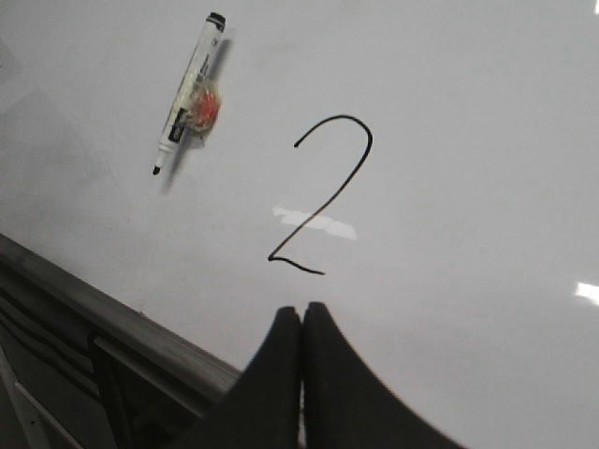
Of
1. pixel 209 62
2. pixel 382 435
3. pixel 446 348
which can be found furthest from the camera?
pixel 209 62

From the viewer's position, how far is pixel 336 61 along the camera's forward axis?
0.318 meters

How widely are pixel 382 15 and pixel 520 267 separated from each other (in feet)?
0.601

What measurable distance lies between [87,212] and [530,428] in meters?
0.410

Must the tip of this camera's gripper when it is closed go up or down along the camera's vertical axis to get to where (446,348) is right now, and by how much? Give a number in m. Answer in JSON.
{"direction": "down", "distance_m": 0.039}

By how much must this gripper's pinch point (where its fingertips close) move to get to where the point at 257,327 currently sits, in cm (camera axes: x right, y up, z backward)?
(-3.2, -4.5, -19.5)

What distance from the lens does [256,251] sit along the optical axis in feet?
1.068

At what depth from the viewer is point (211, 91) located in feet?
1.229

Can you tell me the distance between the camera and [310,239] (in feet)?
0.994

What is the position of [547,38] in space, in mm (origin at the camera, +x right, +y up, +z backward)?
(130, 94, -246)

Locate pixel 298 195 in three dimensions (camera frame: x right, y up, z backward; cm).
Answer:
(-0.4, 1.4, -31.5)

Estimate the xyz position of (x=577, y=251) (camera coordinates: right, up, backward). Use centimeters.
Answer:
(13.1, -1.7, -22.1)

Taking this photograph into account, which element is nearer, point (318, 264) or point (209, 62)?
point (318, 264)

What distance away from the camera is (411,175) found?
0.893 feet

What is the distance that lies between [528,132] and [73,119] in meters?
0.452

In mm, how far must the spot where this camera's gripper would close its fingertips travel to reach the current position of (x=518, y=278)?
158

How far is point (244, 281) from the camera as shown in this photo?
1.071ft

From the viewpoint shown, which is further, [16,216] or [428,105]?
[16,216]

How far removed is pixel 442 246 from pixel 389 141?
7.3cm

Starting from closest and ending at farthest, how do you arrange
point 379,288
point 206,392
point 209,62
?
point 379,288 < point 206,392 < point 209,62

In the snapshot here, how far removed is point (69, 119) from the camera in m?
0.504

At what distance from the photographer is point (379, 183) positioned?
0.927 ft

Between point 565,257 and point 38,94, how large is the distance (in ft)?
1.896

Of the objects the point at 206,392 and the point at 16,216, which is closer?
the point at 206,392

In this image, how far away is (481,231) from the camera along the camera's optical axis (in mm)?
246

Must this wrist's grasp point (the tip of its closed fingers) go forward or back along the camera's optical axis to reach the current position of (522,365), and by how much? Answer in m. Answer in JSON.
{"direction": "forward", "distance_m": 0.108}
